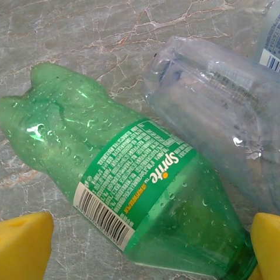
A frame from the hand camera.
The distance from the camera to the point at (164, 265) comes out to 10 centimeters.
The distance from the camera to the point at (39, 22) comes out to 24 centimeters.
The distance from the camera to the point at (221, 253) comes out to 9 centimeters.
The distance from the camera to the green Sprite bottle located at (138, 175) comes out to 9 centimeters.
